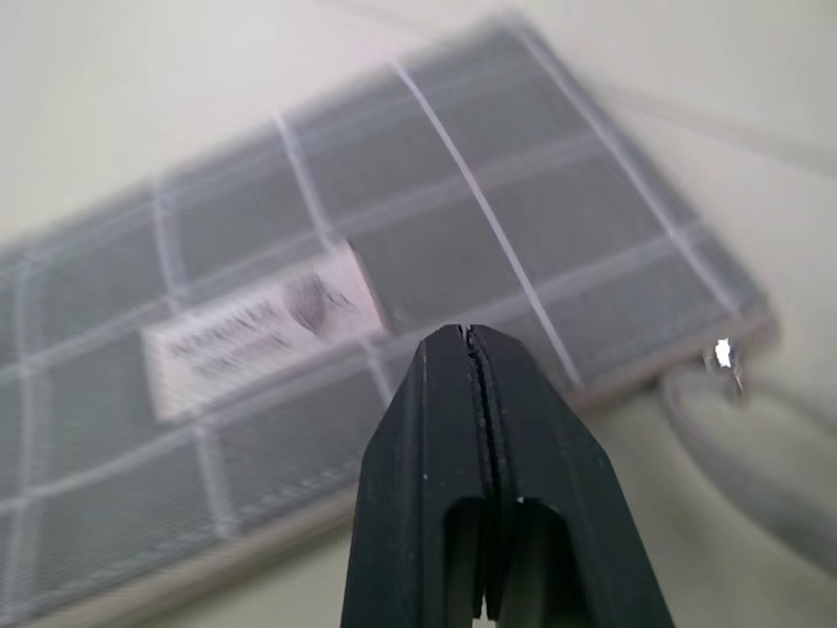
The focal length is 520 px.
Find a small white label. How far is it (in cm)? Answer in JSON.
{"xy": [219, 347], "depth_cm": 12.7}
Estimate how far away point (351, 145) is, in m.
0.17
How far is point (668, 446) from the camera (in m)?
0.10
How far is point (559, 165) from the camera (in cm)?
14.8
